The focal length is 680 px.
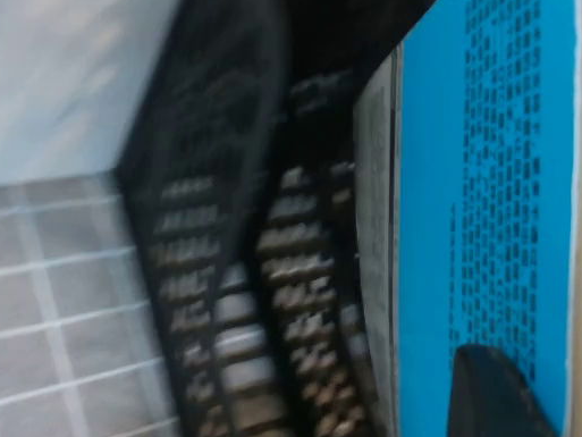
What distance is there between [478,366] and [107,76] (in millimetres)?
349

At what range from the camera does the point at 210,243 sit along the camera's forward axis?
1.197 feet

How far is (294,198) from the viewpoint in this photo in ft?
1.561

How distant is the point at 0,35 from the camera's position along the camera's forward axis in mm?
344

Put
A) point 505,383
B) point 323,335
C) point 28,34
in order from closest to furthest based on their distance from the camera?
point 505,383
point 28,34
point 323,335

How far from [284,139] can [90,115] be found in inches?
4.87

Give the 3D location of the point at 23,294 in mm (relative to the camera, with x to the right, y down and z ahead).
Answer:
(-177, 51, 458)

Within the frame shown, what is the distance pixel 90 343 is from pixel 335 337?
0.164 metres

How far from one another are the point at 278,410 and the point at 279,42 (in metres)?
0.291

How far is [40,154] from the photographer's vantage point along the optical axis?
46.3 cm

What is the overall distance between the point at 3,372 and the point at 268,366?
17.3cm

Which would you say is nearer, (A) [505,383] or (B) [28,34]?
(A) [505,383]

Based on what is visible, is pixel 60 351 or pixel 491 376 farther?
pixel 60 351

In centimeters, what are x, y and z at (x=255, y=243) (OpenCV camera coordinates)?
(-2.5, 1.8, 49.3)

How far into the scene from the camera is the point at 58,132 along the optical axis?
443 millimetres

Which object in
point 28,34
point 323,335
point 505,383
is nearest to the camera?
point 505,383

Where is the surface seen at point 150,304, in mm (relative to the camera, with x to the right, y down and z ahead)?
(-99, 61, 481)

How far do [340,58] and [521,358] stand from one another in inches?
12.04

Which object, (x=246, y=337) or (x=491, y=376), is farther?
(x=246, y=337)

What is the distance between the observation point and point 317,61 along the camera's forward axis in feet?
1.294

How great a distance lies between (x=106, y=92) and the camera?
42.0 centimetres

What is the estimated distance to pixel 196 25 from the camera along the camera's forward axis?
0.342 meters

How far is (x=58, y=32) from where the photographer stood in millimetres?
357
